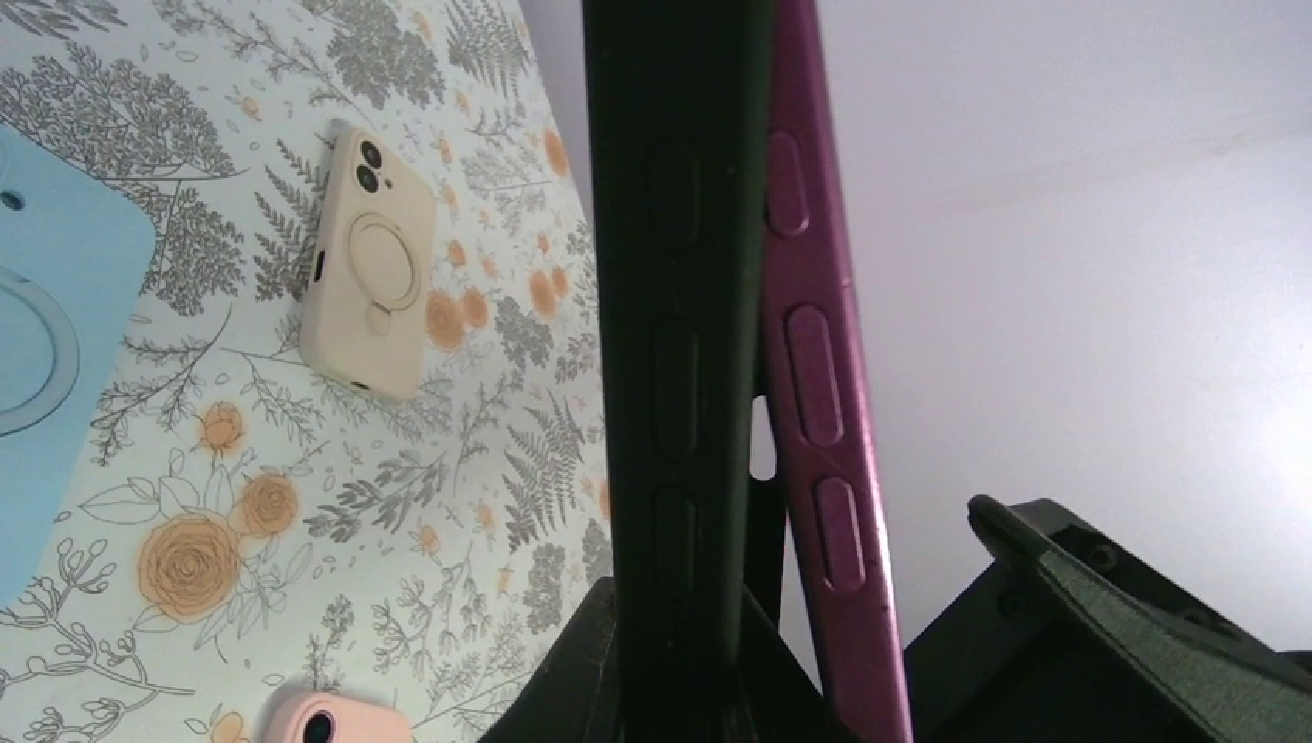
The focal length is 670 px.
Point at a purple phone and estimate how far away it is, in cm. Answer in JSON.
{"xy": [808, 297], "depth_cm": 6.6}
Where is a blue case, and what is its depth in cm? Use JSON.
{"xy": [75, 231], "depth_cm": 23.2}
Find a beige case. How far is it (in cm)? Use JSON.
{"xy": [362, 324], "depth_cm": 35.3}
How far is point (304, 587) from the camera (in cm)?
30.1
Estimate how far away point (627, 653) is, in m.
0.065
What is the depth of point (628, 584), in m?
0.062
